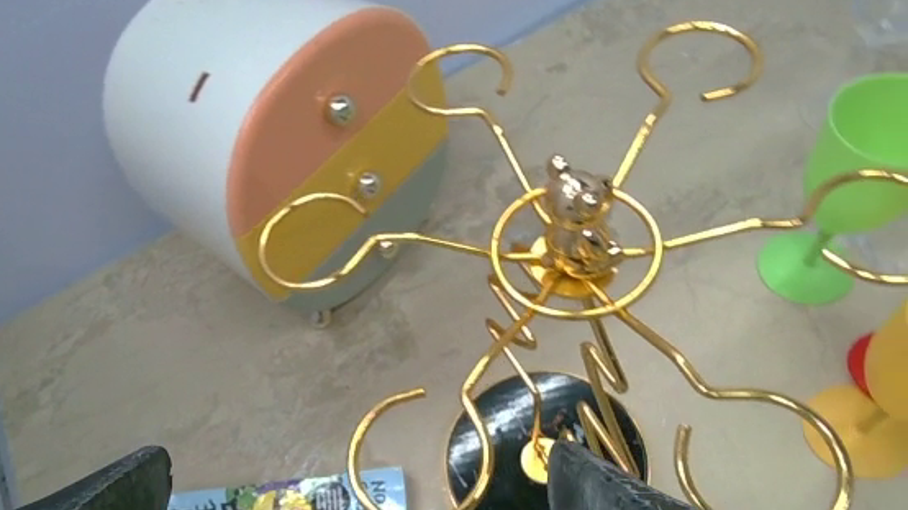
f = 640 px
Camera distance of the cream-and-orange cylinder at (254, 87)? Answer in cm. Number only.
40.9

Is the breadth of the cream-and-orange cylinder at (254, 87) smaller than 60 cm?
Yes

